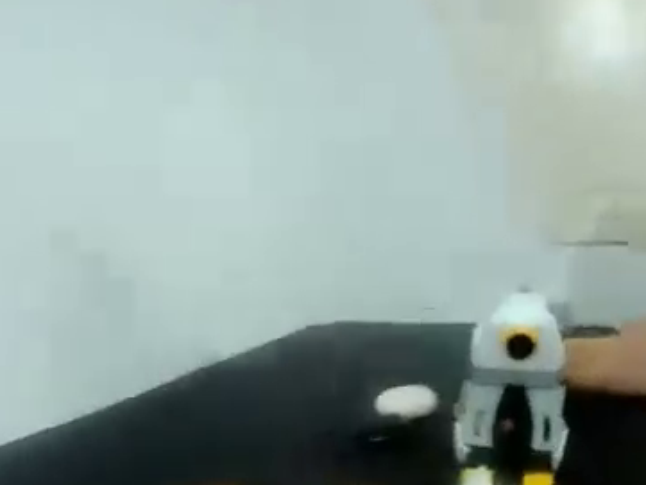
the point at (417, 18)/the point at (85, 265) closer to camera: the point at (85, 265)
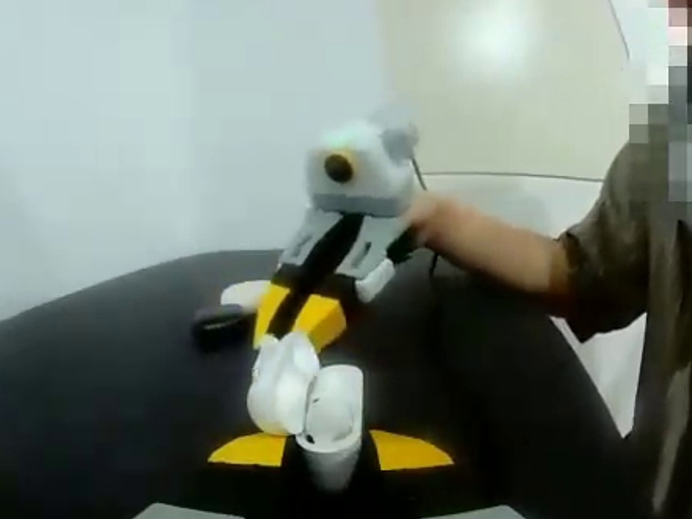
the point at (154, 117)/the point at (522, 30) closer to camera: the point at (522, 30)
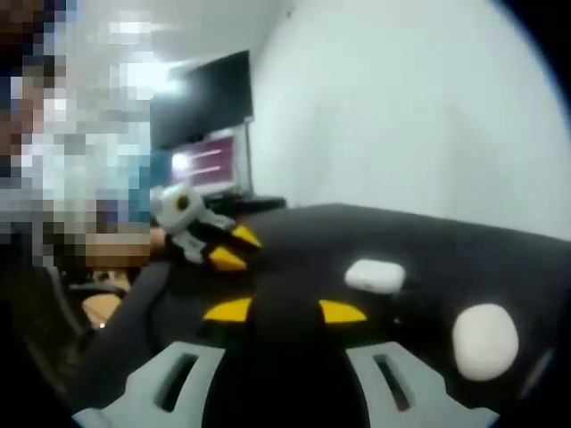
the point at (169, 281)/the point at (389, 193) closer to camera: the point at (169, 281)
